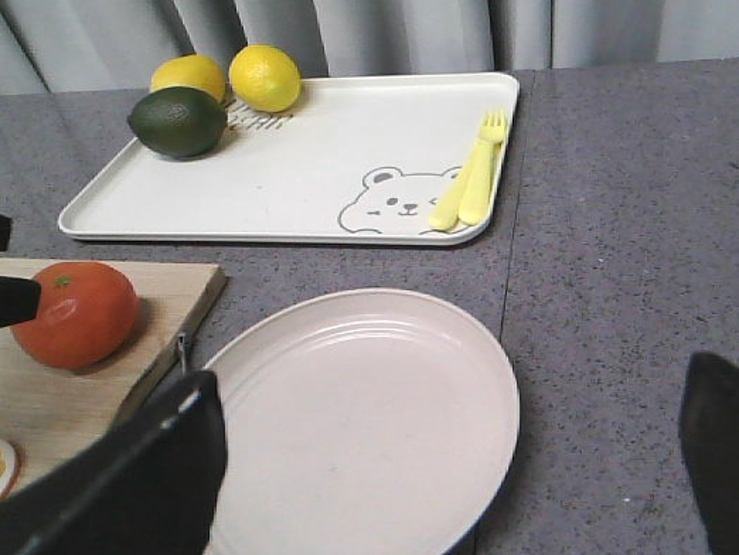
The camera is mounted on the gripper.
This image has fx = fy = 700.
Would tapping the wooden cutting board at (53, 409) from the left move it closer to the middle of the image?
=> yes
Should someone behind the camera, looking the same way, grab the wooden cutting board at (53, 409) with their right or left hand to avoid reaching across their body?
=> left
